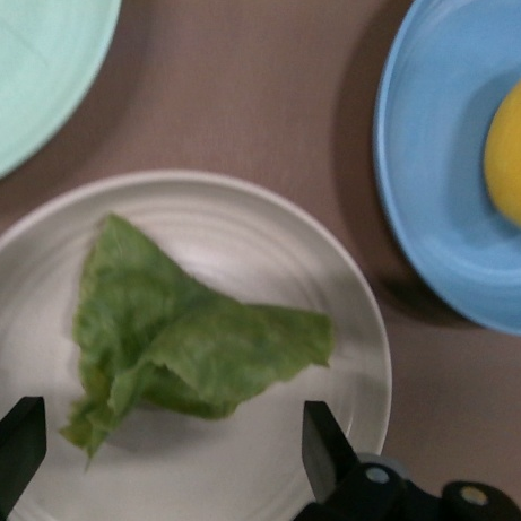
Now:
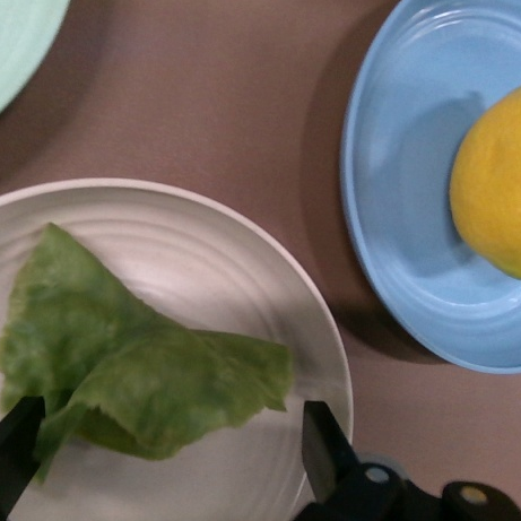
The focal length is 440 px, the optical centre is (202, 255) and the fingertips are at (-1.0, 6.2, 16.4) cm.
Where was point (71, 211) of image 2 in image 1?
[128, 202]
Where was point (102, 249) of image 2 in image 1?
[157, 234]
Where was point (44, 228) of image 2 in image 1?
[106, 218]
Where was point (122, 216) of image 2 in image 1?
[173, 204]
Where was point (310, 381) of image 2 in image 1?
[350, 345]
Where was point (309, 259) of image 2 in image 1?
[346, 234]
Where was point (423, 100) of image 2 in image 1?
[456, 73]
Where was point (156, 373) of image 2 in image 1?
[212, 337]
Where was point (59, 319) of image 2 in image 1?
[123, 295]
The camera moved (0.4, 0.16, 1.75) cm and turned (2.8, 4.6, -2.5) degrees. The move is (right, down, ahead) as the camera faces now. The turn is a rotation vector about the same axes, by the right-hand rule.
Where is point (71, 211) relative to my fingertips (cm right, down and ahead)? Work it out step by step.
Match in image 1: (128, 202)
Lens distortion: small
Corrected for the turn = (128, 202) rotated by (-2.8, -4.6, 2.5) degrees = (94, 219)
Disparity in x = 94 - 71 = 23 px
Pixels from centre = 94 - 202 = -108 px
Depth = (focal length * move right - pixels from centre * move ahead) / disparity = (440 * 0.4 - (-108) * 1.75) / 23 = (176 - (-189)) / 23 = 365 / 23 = 15.9 cm
Right of the camera = (x - centre x) * depth / focal length = (71 - 202) * 15.9 / 440 = -4.7 cm
Down from the camera = (y - centre y) * depth / focal length = (211 - 255) * 15.9 / 440 = -1.6 cm
Offset = (right, down, depth) - fingertips = (-4.7, -1.6, 15.9) - (-1.0, 6.2, 16.4) = (-3.7, -7.8, -0.5) cm
Is that point where the fingertips would close? no
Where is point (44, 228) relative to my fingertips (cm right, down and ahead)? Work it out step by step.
Match in image 1: (106, 218)
Lens distortion: small
Corrected for the turn = (106, 218) rotated by (-2.8, -4.6, 2.5) degrees = (70, 234)
Disparity in x = 70 - 44 = 26 px
Pixels from centre = 70 - 202 = -132 px
Depth = (focal length * move right - pixels from centre * move ahead) / disparity = (440 * 0.4 - (-132) * 1.75) / 26 = (176 - (-231)) / 26 = 407 / 26 = 15.7 cm
Right of the camera = (x - centre x) * depth / focal length = (44 - 202) * 15.7 / 440 = -5.6 cm
Down from the camera = (y - centre y) * depth / focal length = (228 - 255) * 15.7 / 440 = -1.0 cm
Offset = (right, down, depth) - fingertips = (-5.6, -1.0, 15.7) - (-1.0, 6.2, 16.4) = (-4.6, -7.2, -0.7) cm
Is that point where the fingertips would close? no
